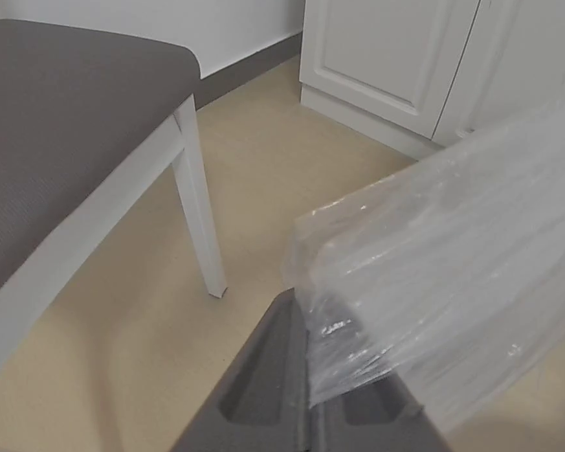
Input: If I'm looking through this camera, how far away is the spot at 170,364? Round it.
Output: About 53 cm from the camera.
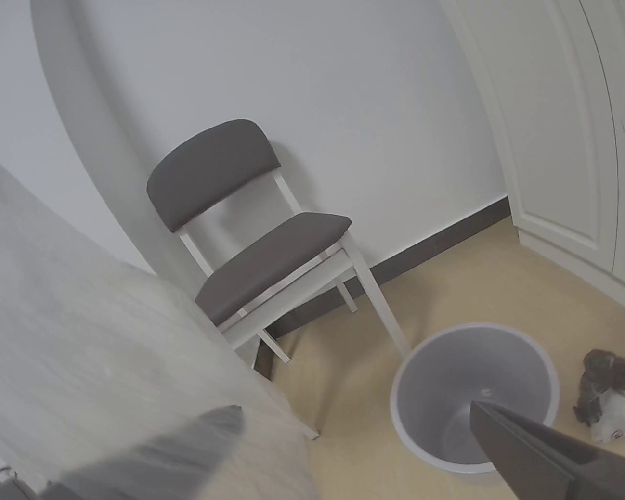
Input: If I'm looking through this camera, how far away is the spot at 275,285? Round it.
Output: About 46 cm from the camera.
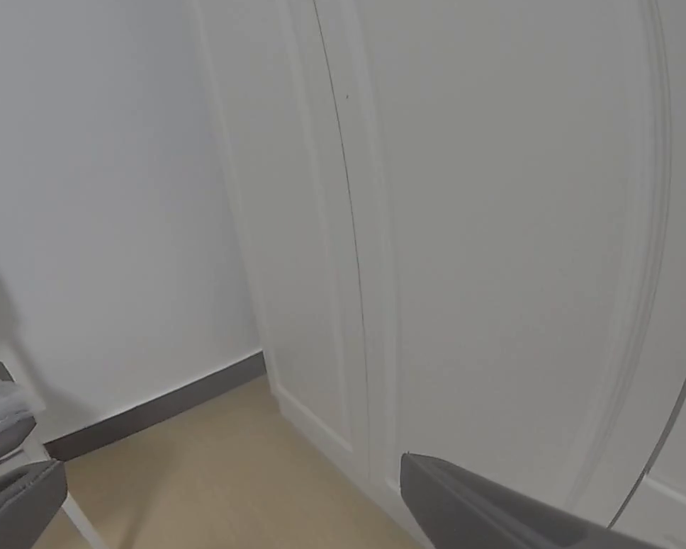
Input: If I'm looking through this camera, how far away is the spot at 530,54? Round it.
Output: About 27 cm from the camera.
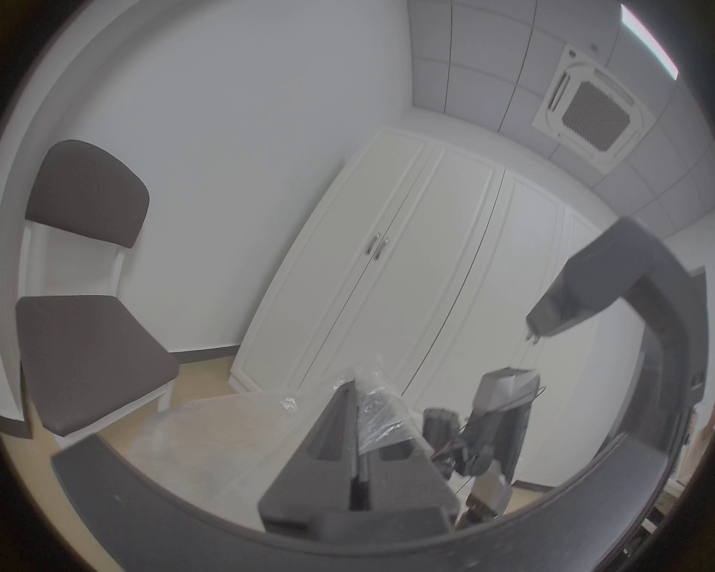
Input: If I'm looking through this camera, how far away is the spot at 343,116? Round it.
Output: About 96 cm from the camera.
